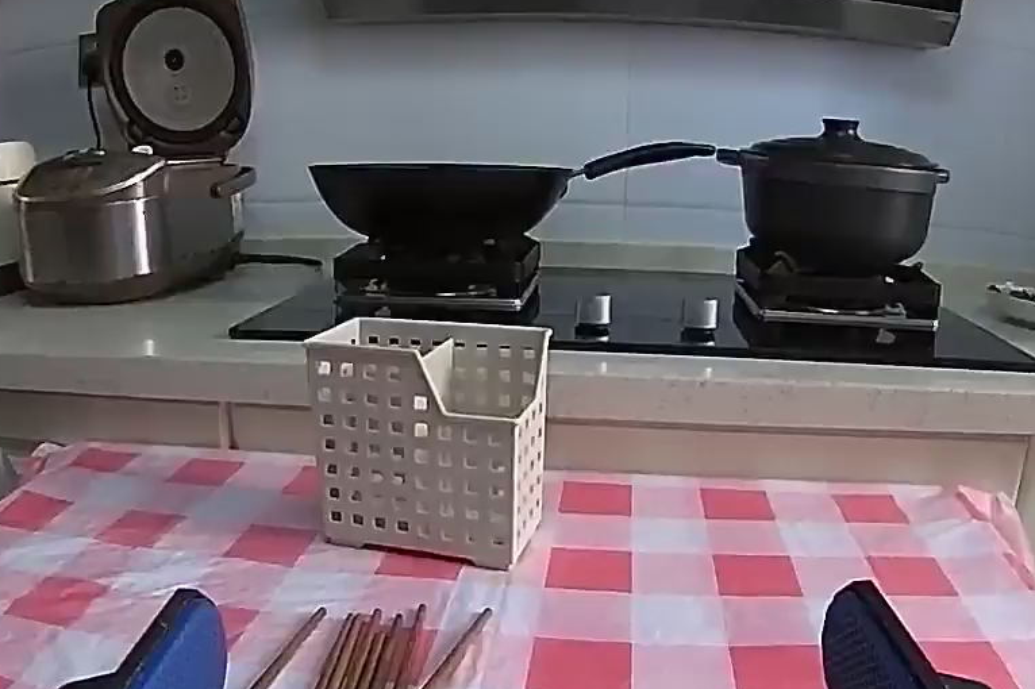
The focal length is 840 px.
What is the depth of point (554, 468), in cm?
71.3
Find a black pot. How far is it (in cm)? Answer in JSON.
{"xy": [839, 201], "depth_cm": 81.9}
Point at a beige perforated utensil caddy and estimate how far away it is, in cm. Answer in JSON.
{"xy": [426, 415], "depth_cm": 52.8}
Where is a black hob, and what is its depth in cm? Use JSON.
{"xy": [943, 347], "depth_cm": 77.2}
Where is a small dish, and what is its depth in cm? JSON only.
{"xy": [1034, 305], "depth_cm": 89.7}
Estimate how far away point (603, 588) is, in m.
0.525
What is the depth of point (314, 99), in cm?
122.4
